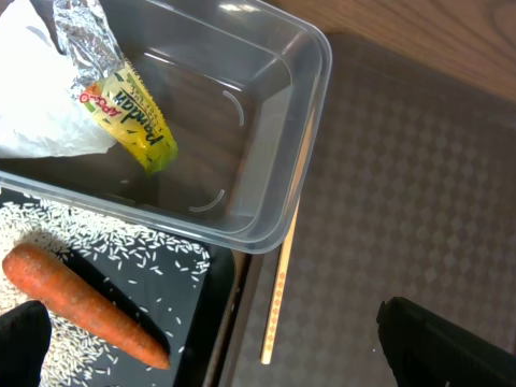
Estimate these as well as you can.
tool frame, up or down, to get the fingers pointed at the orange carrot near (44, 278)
down
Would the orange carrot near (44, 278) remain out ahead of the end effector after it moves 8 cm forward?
yes
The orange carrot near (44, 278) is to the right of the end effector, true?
no
